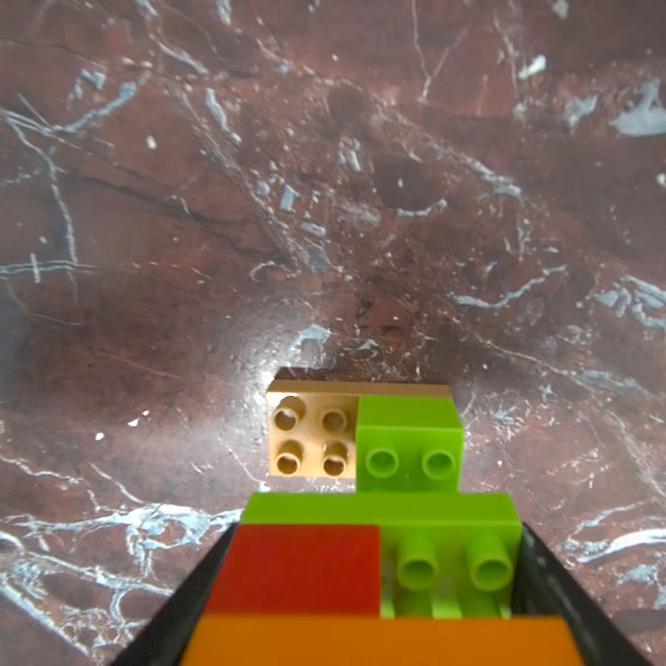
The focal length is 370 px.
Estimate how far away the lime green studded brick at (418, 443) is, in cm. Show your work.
True size ≈ 3.1 cm
Opposite edges: (356, 443), (463, 444)
Size in the image = √((463 − 356)² + (444 − 443)²) = 107 px
Distance = focal length × true size ÷ size in the image = 370 × 3.1 ÷ 107 = 10.7 cm
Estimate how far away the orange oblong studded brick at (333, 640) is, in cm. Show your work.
True size ≈ 6.3 cm
Opposite edges: (190, 640), (573, 640)
Size in the image = 573 − 190 = 383 px
Distance = focal length × true size ÷ size in the image = 370 × 6.3 ÷ 383 = 6.1 cm
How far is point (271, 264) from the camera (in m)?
0.126
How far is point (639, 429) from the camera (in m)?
0.140
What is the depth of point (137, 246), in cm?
12.5
